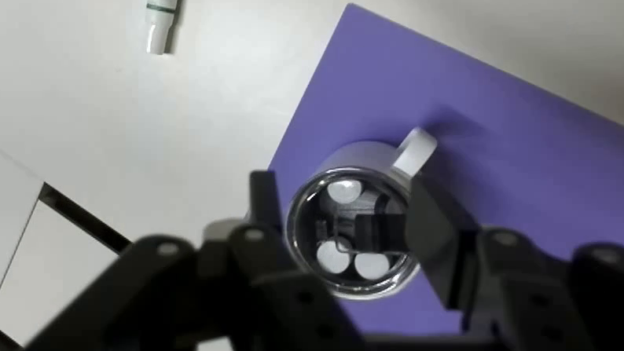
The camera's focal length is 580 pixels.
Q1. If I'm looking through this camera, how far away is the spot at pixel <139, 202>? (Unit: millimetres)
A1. Depth: 507 mm.

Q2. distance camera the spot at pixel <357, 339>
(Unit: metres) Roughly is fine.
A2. It's about 0.09 m away.

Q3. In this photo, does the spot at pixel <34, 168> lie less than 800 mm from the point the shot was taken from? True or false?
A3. True

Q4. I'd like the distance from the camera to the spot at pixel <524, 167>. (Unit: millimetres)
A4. 427 mm from the camera.

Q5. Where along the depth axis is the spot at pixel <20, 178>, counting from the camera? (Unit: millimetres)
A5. 529 mm.

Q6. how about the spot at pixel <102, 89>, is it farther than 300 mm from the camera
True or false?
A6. True

